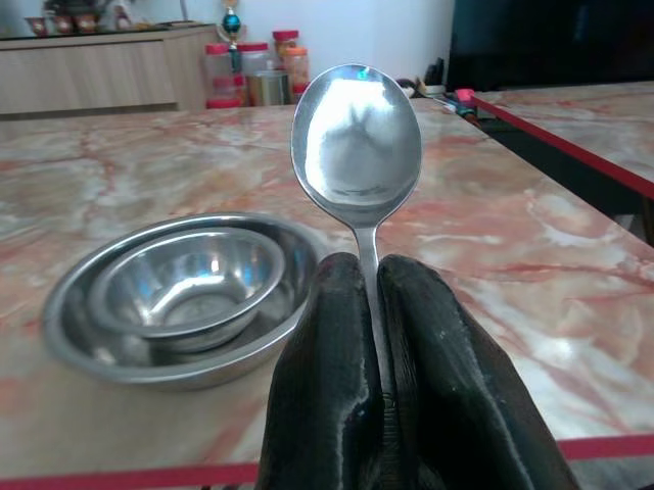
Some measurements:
1. Any idea how far the bowls at x=183, y=285 is from the spot at x=544, y=391?
22.9cm
2. Can you measure the spot at x=43, y=211 to the spot at x=160, y=106?
65.5cm
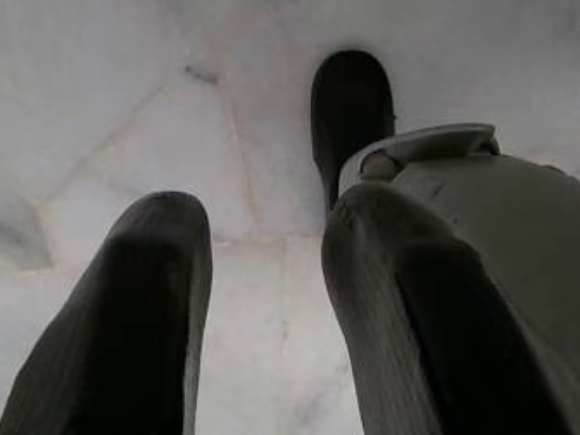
3. Any idea how far the spot at x=245, y=313 is from the spot at x=422, y=290?
61.0cm
4. Can you measure the spot at x=102, y=259 to the spot at x=289, y=80?
56.3cm
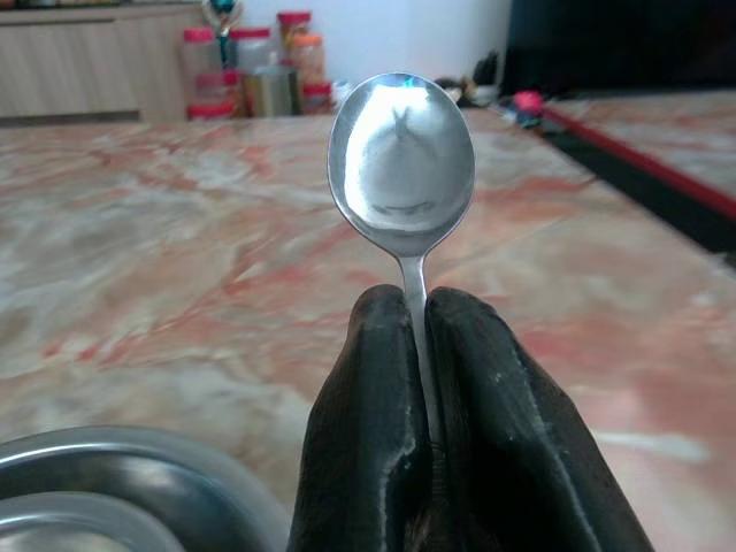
5. Any idea how far the spot at x=441, y=308 is from the spot at x=17, y=93?
102.8cm
6. Can you measure the shiny oval-headed spoon at x=403, y=161 to the spot at x=478, y=337?
6.6cm
